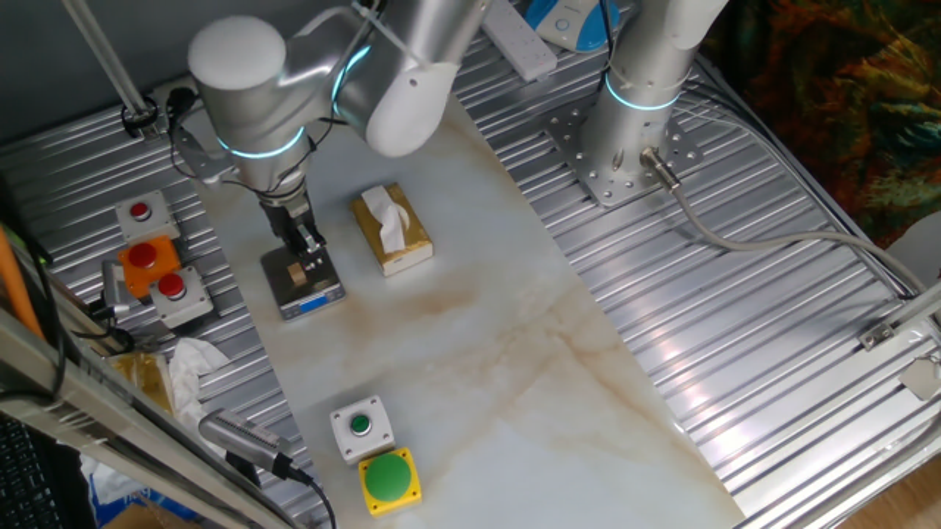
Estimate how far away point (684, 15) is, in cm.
89.8
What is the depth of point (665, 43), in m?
0.960
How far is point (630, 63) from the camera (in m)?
1.021
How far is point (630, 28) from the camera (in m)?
0.993
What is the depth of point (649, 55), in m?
0.989
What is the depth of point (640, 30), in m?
0.973
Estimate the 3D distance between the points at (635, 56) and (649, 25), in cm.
5.8
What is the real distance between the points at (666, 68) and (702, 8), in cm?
11.7
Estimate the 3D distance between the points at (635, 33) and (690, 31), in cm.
7.8
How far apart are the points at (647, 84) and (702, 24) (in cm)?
12.2
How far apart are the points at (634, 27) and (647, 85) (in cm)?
9.6
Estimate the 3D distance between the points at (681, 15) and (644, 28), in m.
0.074
